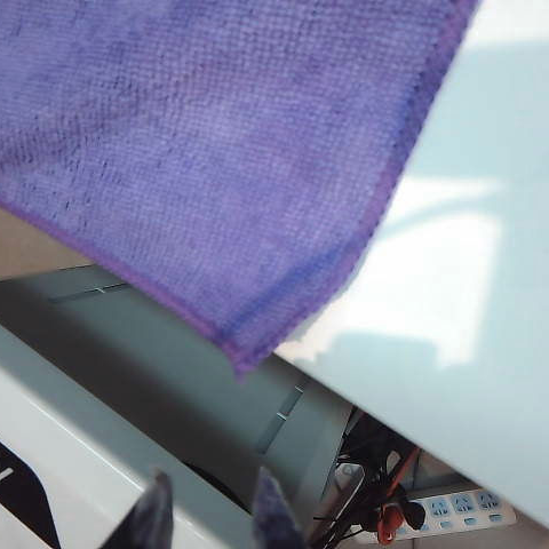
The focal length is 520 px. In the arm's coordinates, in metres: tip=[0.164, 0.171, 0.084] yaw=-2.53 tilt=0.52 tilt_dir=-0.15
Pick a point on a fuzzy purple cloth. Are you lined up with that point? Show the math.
Fuzzy purple cloth: pixel (214, 148)
Spot straight below the gripper: (316, 366)
Error right in the image: about -0.030 m
Error up in the image: about 0.060 m
Image right, in the arm's axes = (cos(yaw), sin(yaw)) = (cos(-2.53), sin(-2.53)) = (-0.819, -0.574)
Image up, in the arm's axes = (-sin(yaw), cos(yaw)) = (0.574, -0.819)
Move = error right * image right + error up * image up = -0.030 * (-0.819, -0.574) + 0.060 * (0.574, -0.819) = (0.059, -0.032) m
New position = tip + move = (0.164, 0.171) + (0.059, -0.032) = (0.223, 0.139) m
Length of the move = sqrt(0.059^2 + (-0.032)^2) = 0.067 m
Lined up (within 0.02 m)? 0.067 >= 0.02, so no
